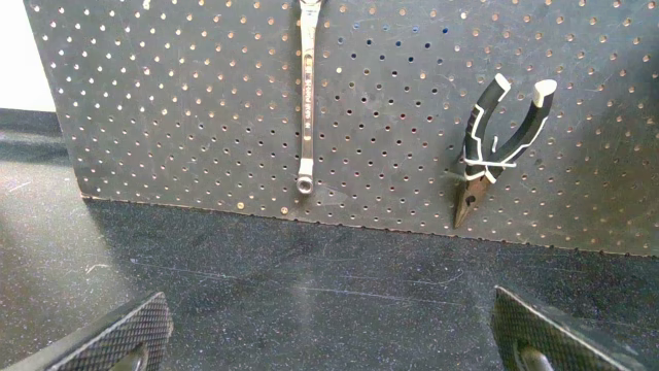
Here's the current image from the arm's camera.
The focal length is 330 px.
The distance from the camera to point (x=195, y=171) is 0.382 meters.
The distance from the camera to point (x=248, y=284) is 0.305 meters.
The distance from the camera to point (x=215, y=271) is 0.318 meters.
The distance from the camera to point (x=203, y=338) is 0.256 meters.
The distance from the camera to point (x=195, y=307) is 0.281 meters.
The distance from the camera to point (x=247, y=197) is 0.388 meters.
